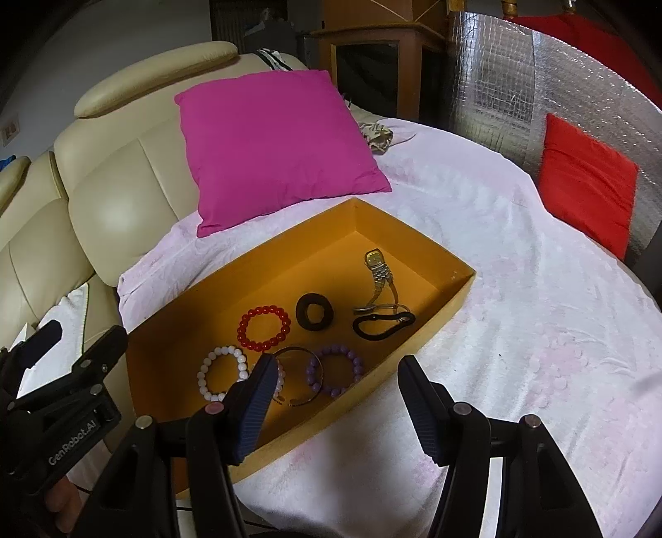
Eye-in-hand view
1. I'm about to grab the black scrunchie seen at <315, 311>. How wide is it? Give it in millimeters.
I'd estimate 43 mm.
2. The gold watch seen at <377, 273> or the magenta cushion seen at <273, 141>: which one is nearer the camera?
The gold watch is closest.
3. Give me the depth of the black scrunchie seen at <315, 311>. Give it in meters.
Somewhere near 0.287 m.
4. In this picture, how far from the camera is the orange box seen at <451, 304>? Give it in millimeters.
The depth is 227 mm.
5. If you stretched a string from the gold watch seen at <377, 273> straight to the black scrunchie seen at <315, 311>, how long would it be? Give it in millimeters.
About 92 mm.
